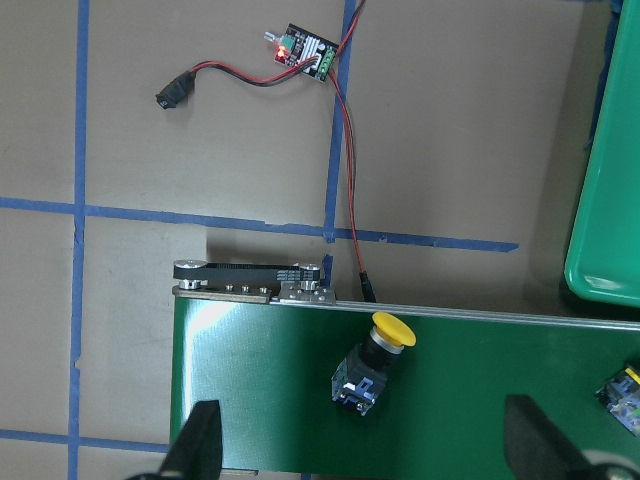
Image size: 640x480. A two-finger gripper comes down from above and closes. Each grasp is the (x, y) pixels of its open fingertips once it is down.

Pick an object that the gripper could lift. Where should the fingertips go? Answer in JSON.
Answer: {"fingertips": [[163, 75], [195, 106]]}

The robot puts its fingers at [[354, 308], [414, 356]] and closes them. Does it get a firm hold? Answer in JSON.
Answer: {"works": true}

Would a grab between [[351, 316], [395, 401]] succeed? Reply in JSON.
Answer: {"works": true}

